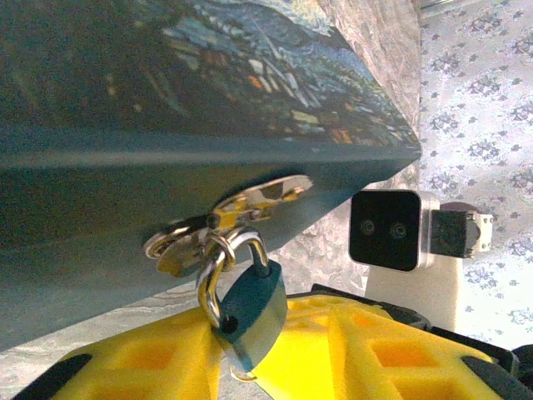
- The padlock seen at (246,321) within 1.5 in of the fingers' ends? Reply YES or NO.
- YES
